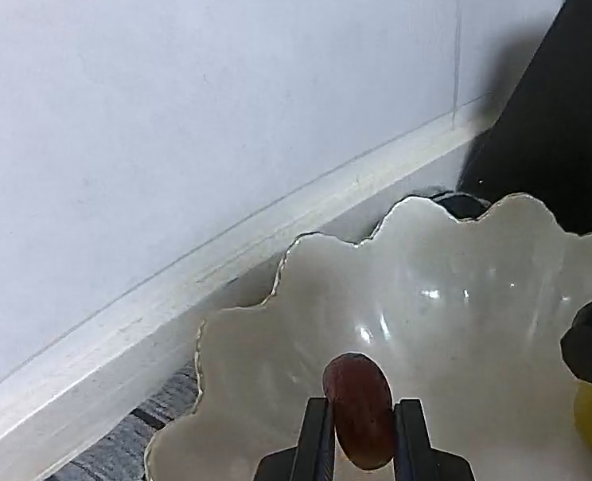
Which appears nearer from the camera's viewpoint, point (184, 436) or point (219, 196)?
point (184, 436)

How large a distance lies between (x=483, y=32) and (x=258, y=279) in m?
0.228

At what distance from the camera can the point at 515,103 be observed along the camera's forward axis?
0.260 m

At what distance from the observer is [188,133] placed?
0.222 metres

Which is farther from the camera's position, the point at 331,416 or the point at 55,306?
the point at 55,306

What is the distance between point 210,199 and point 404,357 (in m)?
0.129

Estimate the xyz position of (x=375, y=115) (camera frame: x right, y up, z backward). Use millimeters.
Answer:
(47, 77, -291)

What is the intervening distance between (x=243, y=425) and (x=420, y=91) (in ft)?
0.752

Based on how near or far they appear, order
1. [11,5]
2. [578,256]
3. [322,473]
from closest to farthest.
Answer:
[322,473] < [11,5] < [578,256]

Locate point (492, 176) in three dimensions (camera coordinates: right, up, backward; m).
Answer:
(0.128, 0.044, -0.303)

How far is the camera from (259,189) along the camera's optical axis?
26.9 centimetres

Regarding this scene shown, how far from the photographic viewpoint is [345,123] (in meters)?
0.280

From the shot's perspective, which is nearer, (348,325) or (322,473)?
(322,473)

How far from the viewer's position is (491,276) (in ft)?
0.797

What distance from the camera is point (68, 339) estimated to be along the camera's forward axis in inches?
9.16

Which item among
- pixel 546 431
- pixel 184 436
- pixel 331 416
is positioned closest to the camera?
pixel 331 416

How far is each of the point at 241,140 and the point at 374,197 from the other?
0.099 metres

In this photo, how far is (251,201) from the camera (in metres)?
0.270

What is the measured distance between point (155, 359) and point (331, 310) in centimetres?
10.1

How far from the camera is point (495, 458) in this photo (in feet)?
0.663

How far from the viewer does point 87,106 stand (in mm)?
185

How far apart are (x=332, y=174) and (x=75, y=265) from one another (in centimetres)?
15.7

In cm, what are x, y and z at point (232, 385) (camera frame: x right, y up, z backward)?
(-2.8, -6.2, -20.3)
